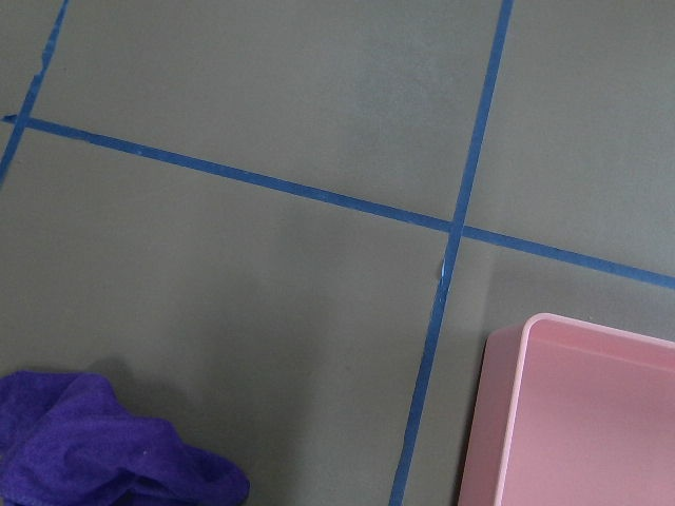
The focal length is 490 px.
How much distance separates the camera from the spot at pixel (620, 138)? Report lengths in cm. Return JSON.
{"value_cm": 44.2}
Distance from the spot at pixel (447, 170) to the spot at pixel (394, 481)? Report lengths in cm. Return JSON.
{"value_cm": 26.7}
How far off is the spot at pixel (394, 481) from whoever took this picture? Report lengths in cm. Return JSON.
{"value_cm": 39.3}
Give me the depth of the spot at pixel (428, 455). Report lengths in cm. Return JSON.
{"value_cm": 39.6}
